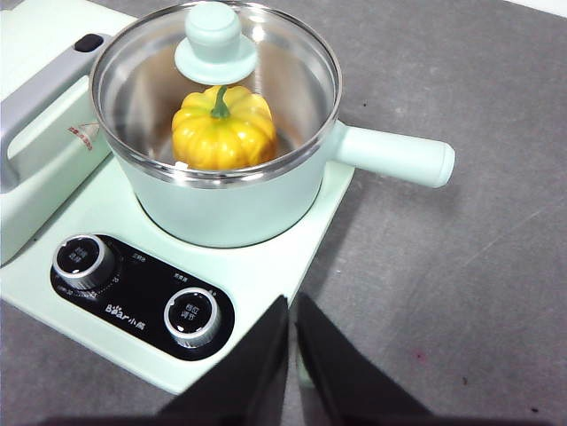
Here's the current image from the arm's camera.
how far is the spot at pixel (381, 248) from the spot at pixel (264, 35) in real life roughly 204 mm
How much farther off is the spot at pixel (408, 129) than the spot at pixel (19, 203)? roughly 170 mm
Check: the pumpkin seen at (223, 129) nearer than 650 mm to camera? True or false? true
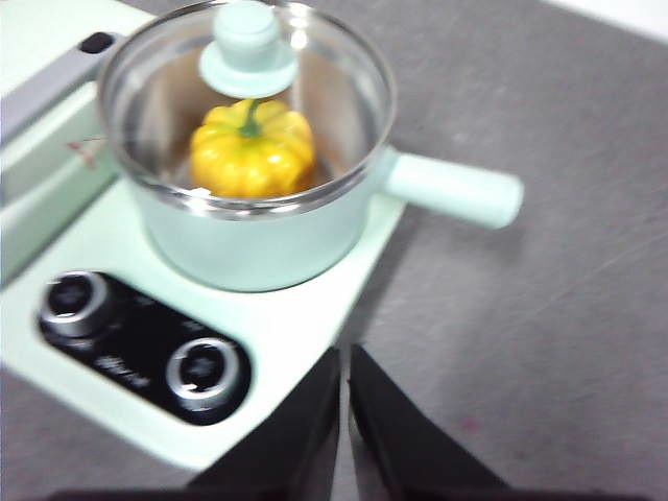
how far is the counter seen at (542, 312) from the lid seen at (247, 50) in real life roughly 285 mm
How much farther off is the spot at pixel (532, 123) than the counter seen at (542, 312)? roughly 112 mm
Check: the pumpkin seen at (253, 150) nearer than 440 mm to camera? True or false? true
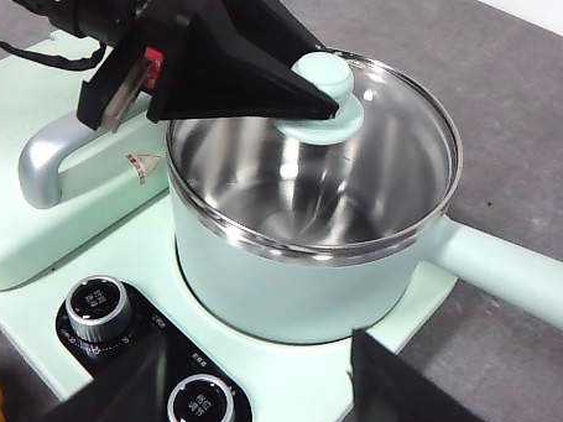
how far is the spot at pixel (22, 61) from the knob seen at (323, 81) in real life roughly 274 mm
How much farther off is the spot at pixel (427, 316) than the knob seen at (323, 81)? roughly 74 mm
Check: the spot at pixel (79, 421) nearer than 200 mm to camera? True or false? true
